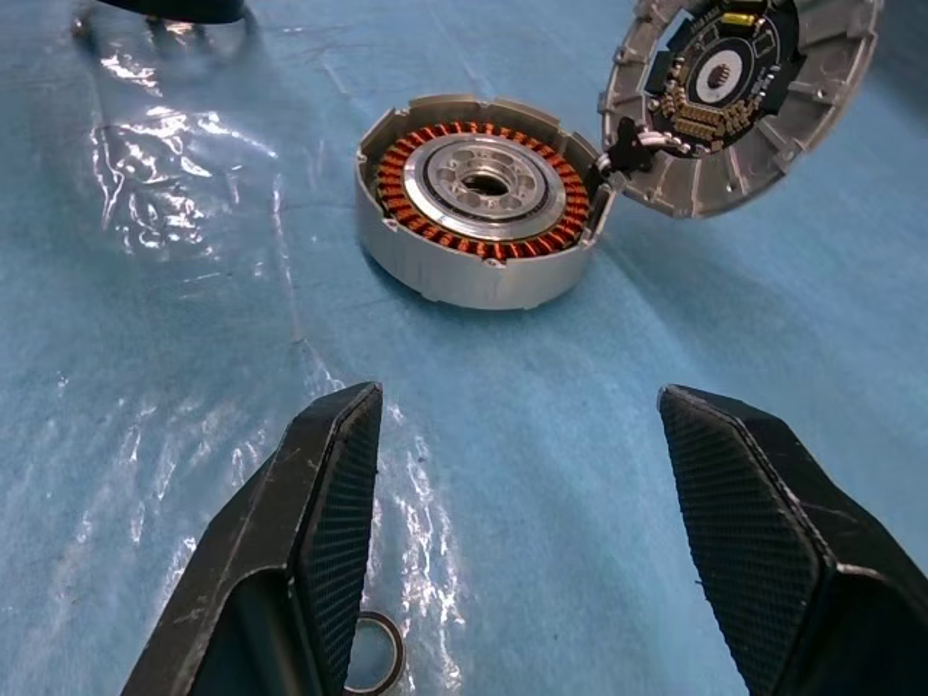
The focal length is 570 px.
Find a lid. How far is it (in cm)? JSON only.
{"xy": [748, 80], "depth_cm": 17.3}
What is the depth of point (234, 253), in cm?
20.3
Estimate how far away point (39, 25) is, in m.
0.266
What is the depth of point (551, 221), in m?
0.196
